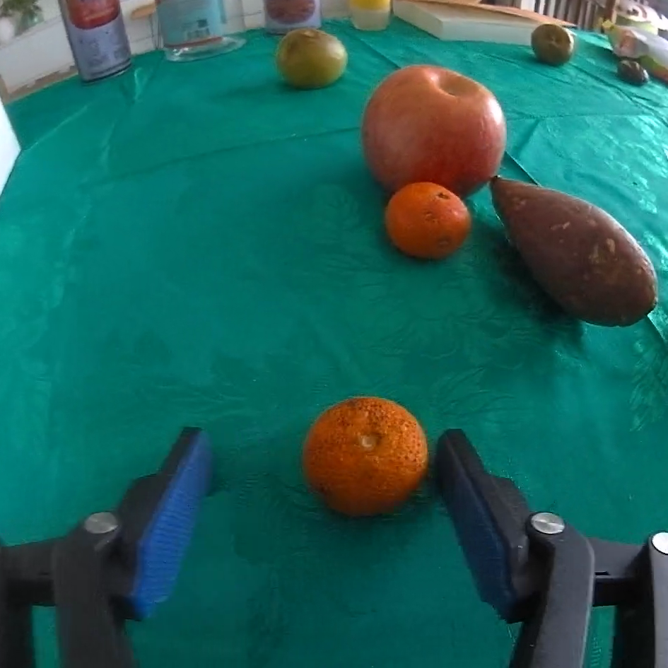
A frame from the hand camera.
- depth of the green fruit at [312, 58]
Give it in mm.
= 265
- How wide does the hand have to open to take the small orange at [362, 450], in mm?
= 32
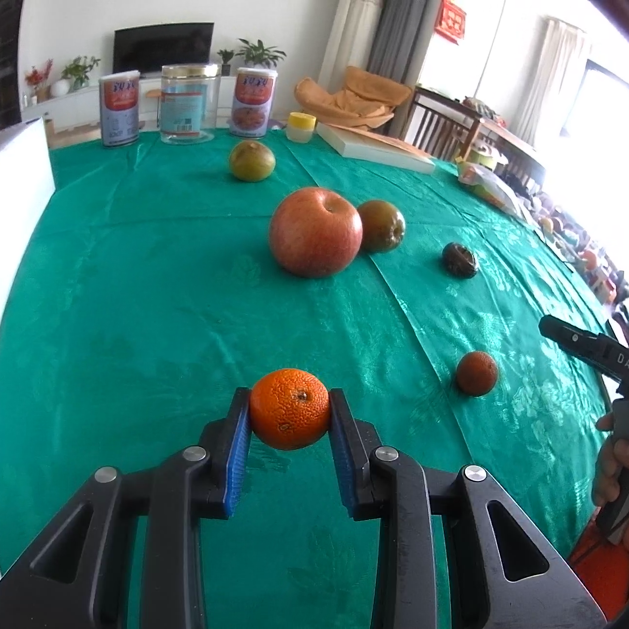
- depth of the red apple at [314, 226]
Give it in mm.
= 187
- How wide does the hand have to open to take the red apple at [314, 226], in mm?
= 65
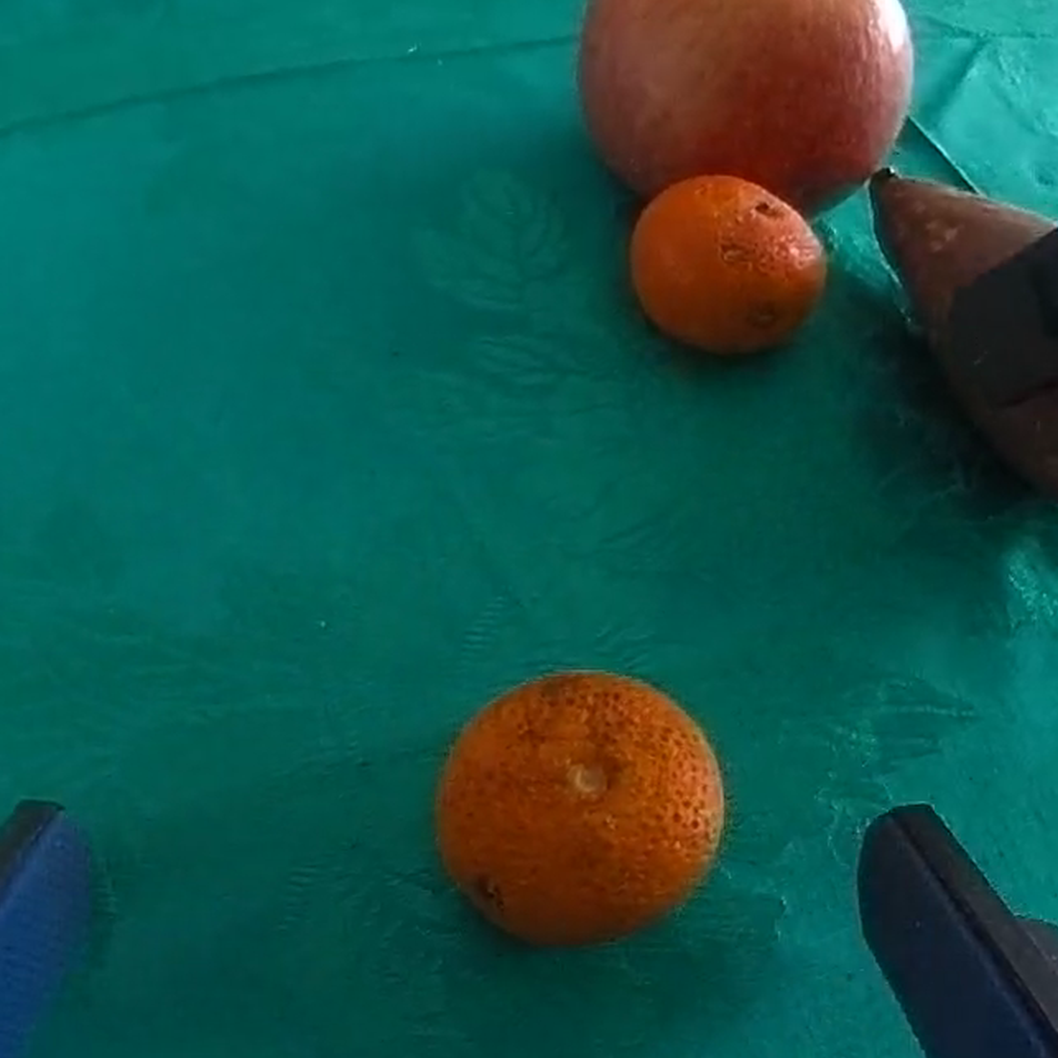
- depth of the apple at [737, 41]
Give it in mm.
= 159
